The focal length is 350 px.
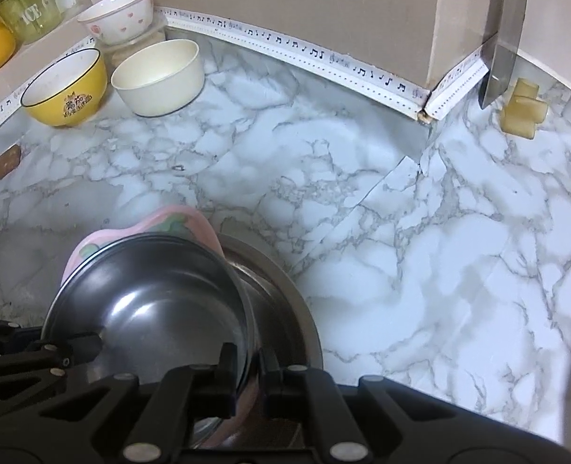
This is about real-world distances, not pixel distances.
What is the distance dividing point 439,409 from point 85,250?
7.58 inches

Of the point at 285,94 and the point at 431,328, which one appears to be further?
the point at 285,94

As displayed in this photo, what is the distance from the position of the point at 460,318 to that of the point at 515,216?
12.3 cm

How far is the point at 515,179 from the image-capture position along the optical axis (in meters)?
0.300

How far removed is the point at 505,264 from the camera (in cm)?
25.5

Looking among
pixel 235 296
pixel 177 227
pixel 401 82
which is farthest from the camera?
pixel 401 82

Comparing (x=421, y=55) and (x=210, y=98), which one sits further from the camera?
(x=210, y=98)

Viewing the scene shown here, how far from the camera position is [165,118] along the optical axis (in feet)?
1.275

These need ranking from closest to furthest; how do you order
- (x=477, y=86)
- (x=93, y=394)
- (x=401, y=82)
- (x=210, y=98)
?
(x=93, y=394), (x=401, y=82), (x=477, y=86), (x=210, y=98)

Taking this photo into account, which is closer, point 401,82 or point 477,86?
point 401,82

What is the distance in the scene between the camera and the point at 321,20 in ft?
0.935

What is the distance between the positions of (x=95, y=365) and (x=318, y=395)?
5.66 inches

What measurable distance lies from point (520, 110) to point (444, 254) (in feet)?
0.767

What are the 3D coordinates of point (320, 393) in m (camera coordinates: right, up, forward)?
(0.009, -0.040, 0.081)

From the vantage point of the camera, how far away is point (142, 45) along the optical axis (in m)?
0.411

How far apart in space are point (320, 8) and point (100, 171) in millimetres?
287

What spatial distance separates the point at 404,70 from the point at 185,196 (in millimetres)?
227

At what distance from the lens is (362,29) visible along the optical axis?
262 millimetres

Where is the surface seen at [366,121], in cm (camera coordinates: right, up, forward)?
(7.9, 10.8, 32.4)

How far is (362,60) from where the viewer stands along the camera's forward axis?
29.0 cm

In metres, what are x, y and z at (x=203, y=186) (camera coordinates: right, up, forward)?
(-0.075, 0.043, 0.322)

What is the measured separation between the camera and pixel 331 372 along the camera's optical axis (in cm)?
22.6

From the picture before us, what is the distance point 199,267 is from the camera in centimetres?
16.8
